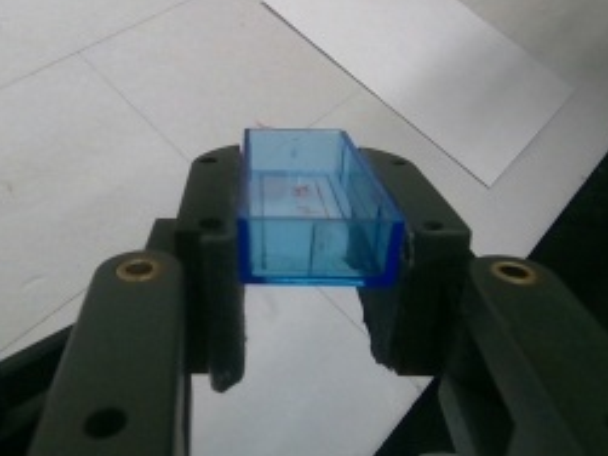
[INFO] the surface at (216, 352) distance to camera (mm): 88
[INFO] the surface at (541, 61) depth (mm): 314
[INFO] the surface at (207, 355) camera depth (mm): 88
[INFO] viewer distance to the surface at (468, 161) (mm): 257
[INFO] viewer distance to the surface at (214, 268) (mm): 83
